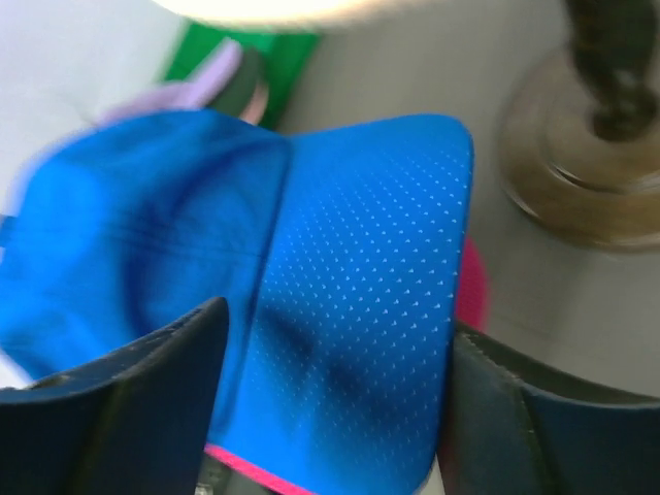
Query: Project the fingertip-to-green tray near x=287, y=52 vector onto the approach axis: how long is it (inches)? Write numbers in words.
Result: Fifteen inches
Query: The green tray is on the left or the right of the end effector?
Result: Left
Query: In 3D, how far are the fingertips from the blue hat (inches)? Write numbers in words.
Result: One inch
